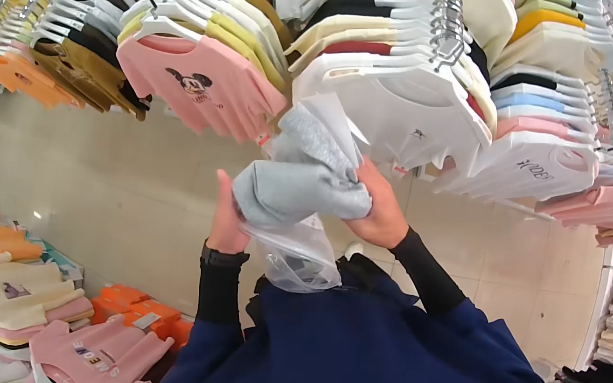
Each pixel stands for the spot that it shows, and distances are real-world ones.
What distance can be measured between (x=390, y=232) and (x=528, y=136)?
0.448 m

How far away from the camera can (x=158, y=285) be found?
5.674 feet

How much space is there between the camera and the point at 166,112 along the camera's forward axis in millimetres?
1621

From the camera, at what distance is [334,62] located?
1.667 feet

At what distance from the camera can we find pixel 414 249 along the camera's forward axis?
1.249 ft

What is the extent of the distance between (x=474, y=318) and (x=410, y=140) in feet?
1.608

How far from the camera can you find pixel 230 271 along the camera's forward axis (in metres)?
0.396

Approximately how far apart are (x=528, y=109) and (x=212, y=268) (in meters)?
0.736

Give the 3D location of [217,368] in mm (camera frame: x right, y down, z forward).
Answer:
(-116, 223, 301)

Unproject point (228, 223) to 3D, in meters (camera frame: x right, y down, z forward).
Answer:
(-0.100, 0.041, 0.359)

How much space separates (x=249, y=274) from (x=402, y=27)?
2.282ft

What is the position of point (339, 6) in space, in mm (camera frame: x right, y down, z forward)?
(65, -401, 523)

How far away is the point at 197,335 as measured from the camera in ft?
1.351

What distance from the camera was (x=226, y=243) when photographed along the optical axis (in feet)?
1.235

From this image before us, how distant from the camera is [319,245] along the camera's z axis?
0.457 m

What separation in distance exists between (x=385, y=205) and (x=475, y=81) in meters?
0.373

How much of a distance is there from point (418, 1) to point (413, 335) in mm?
596

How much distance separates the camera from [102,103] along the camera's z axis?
1.022m
